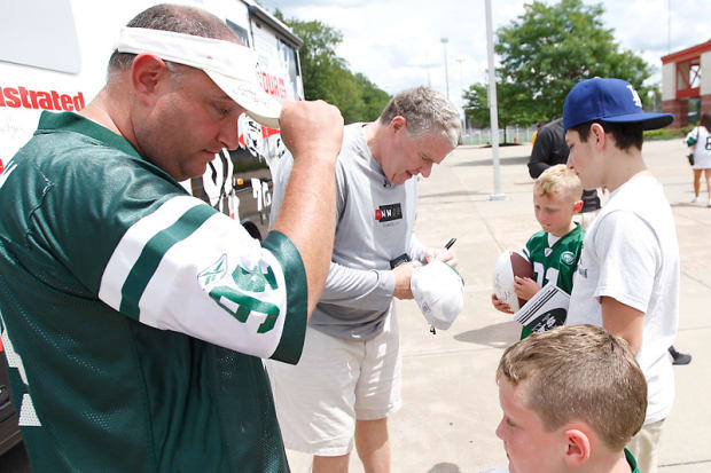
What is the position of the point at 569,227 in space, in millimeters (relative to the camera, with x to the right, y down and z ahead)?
(1142, -49, 2910)

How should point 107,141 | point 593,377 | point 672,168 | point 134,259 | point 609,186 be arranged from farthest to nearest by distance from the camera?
point 672,168
point 609,186
point 593,377
point 107,141
point 134,259

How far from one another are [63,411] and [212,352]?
0.29m

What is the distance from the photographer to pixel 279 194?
84.4 inches

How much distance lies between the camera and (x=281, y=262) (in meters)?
0.96

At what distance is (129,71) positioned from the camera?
1094 millimetres

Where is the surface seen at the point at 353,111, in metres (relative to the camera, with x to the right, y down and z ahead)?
(-0.22, -16.28, 71.00)

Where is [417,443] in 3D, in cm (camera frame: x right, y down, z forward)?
(37, 123, 322)

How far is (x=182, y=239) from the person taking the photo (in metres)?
0.88

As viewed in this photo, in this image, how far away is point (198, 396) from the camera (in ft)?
3.52

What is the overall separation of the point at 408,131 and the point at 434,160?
0.61 ft

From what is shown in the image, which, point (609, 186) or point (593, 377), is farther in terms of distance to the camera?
point (609, 186)

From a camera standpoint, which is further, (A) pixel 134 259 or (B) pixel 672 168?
(B) pixel 672 168

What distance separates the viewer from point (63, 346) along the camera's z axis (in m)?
0.98

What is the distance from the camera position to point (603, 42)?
2416cm

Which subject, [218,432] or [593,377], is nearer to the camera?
[218,432]

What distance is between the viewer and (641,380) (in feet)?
4.55

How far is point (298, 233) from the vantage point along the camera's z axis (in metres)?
1.02

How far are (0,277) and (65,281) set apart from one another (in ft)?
0.49

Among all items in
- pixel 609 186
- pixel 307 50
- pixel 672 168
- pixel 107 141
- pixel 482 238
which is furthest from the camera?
pixel 307 50

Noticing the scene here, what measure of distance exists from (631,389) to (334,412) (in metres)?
1.27

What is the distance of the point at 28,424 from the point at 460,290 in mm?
1653

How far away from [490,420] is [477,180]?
14.6m
